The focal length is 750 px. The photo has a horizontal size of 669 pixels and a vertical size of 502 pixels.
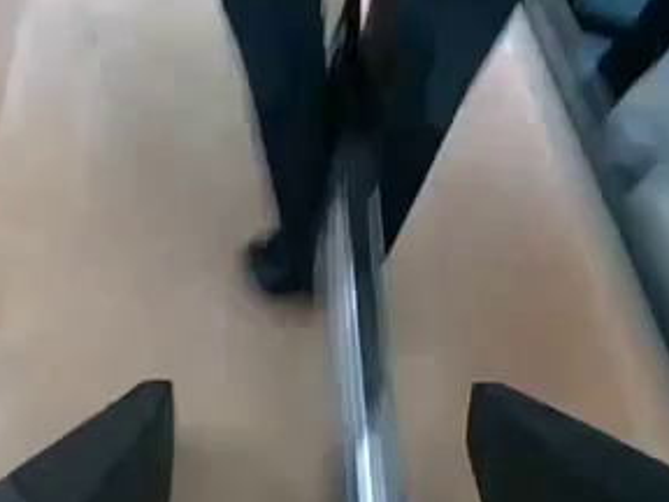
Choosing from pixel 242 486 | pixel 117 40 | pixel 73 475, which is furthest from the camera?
pixel 117 40

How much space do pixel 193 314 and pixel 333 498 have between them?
36mm

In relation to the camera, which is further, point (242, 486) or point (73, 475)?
point (242, 486)

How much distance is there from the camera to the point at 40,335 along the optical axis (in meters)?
0.10

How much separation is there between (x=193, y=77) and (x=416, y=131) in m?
0.05

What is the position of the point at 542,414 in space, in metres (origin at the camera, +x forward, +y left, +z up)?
(0.096, -0.025, -0.020)

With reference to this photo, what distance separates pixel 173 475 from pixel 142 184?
53 millimetres

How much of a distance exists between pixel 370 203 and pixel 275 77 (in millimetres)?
26

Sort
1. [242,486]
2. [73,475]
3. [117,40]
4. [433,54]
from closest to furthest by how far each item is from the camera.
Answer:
1. [73,475]
2. [242,486]
3. [433,54]
4. [117,40]

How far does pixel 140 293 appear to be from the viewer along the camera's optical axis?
117mm

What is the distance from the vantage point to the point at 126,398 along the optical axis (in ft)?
0.31

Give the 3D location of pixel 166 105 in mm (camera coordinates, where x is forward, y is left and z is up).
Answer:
(145, 33, 28)

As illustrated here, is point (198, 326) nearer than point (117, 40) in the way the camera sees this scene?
Yes

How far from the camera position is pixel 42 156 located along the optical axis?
124 mm

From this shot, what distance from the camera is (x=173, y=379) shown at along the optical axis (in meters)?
0.11

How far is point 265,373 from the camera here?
0.12 m

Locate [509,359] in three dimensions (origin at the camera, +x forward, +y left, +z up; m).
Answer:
(0.137, -0.031, -0.019)

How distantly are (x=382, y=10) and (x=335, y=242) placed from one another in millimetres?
39

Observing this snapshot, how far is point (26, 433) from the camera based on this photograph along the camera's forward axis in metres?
0.09

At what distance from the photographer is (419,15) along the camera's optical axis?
0.12 meters

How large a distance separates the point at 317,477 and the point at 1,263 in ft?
0.19

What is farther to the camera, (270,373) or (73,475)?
(270,373)

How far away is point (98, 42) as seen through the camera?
0.15 meters
